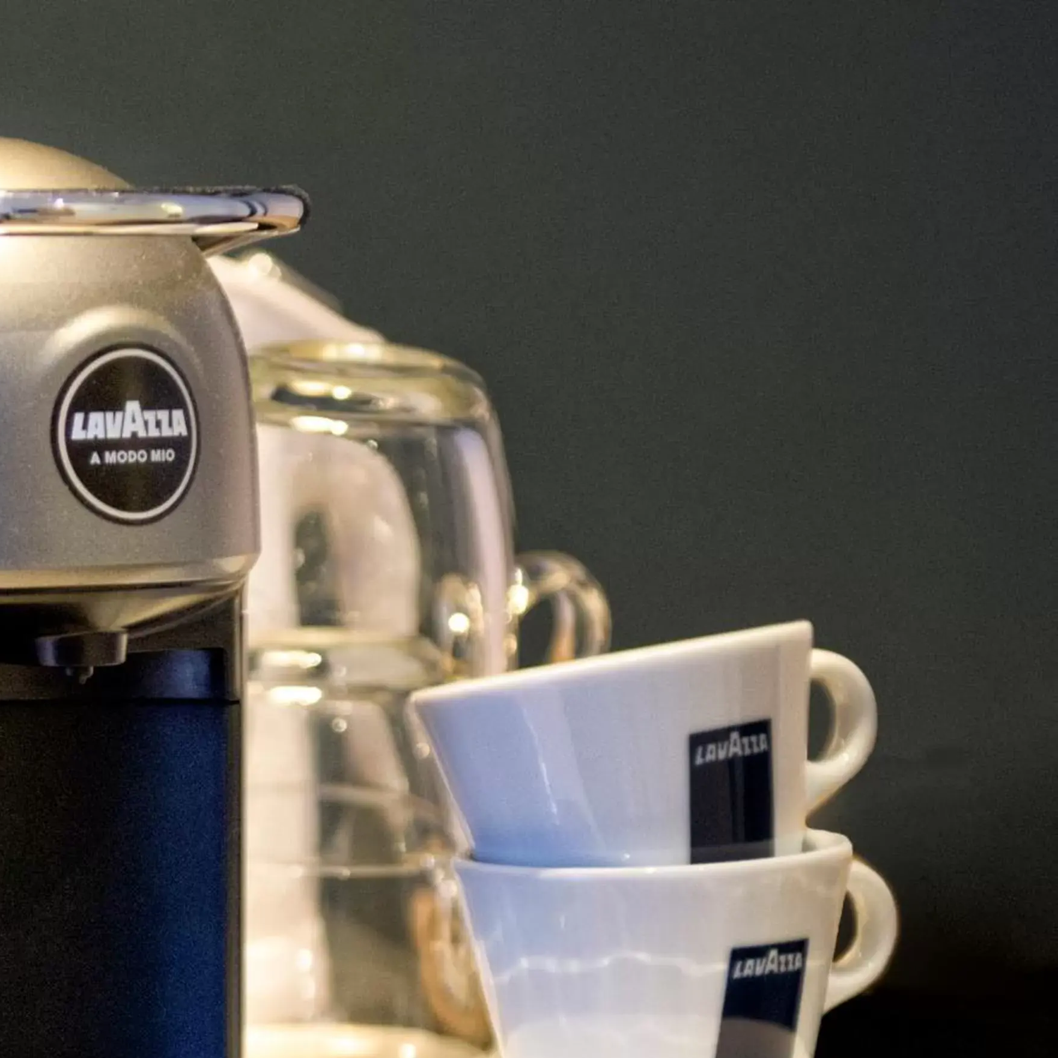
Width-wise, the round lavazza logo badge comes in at 3.5 cm.
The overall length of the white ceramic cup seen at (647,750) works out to 9.4 cm.
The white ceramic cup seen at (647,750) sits 97.9 cm from the camera.
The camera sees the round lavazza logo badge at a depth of 90.5 cm.
